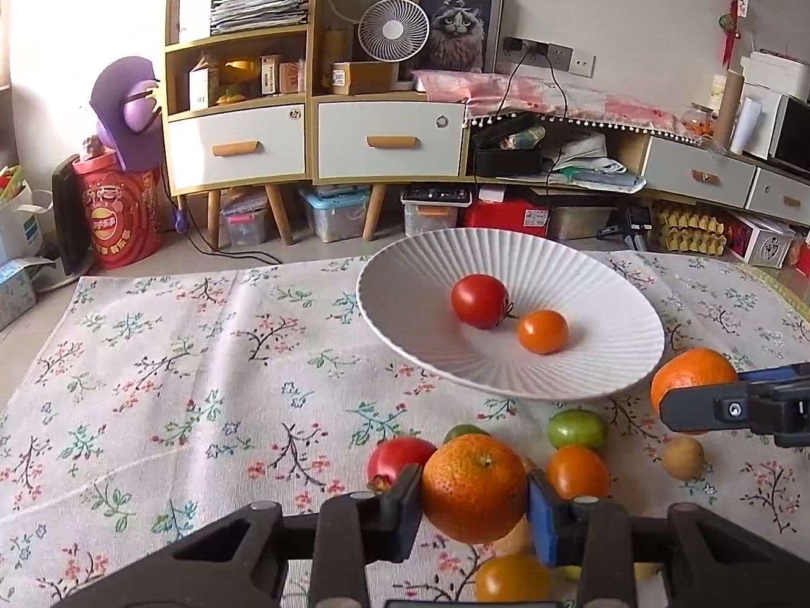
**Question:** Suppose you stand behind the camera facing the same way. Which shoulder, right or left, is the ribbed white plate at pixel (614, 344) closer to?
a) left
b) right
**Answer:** b) right

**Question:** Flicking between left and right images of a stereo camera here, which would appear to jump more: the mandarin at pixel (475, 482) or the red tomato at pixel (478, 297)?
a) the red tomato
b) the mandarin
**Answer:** b) the mandarin

